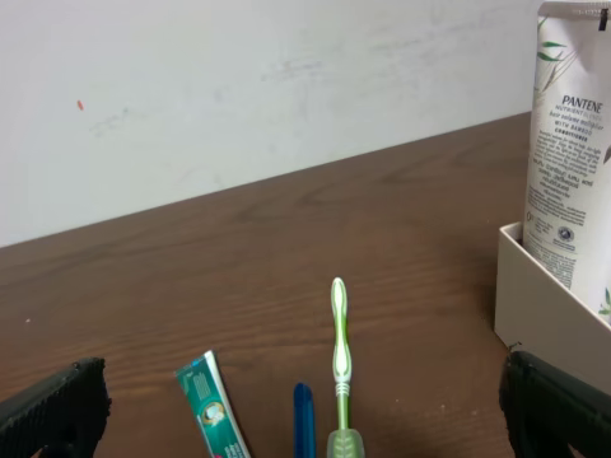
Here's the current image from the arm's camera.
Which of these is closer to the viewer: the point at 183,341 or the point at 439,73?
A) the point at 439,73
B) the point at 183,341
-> B)
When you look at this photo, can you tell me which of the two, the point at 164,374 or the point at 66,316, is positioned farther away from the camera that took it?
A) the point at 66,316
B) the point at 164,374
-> A)
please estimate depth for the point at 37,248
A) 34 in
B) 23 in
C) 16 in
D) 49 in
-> B)
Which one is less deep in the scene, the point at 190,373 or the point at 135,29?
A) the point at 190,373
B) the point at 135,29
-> A)
